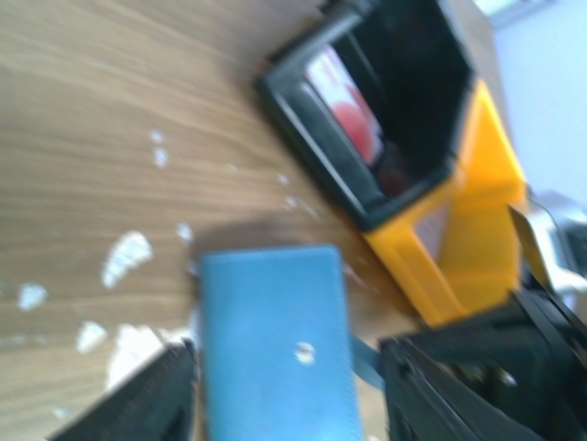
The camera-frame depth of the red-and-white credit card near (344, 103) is 0.290 meters.
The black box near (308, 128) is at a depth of 0.230 meters.
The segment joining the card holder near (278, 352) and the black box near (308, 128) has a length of 0.124 meters.
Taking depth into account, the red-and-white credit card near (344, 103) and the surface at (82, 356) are 0.228 meters apart.
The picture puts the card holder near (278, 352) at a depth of 0.187 meters.
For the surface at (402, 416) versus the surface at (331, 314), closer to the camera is the surface at (402, 416).
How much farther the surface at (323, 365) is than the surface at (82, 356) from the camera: 0.039 meters.
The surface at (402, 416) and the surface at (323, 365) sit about 0.111 meters from each other.
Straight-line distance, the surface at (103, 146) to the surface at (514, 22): 0.839 meters.
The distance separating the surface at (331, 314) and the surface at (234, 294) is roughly 0.050 meters.
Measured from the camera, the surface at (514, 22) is 0.756 meters away.
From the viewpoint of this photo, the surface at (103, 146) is 0.176 meters away.
